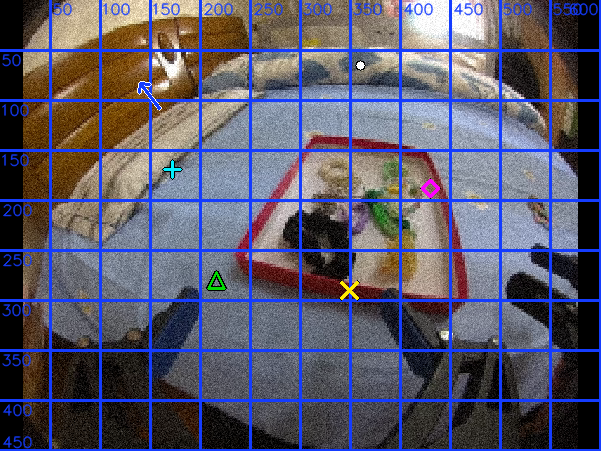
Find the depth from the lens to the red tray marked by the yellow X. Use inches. 6.4
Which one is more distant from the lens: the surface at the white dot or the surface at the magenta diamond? surface at the white dot
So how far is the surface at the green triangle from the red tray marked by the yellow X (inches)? 5.1
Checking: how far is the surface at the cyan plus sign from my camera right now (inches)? 15.9
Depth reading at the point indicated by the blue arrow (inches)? 22.0
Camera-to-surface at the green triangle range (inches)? 8.0
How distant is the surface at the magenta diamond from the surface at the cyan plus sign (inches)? 19.3
